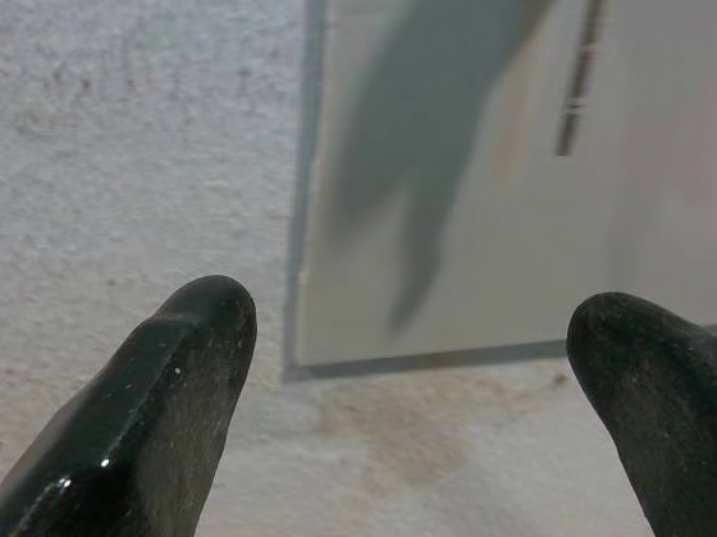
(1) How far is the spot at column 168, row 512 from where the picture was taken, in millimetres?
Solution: 66
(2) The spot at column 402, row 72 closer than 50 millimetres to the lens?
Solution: no
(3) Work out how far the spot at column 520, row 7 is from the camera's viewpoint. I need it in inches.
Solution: 4.3
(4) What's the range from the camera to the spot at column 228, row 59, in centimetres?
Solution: 10.4
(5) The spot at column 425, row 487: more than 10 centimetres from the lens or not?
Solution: yes
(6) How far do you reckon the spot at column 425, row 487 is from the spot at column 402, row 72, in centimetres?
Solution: 13.6
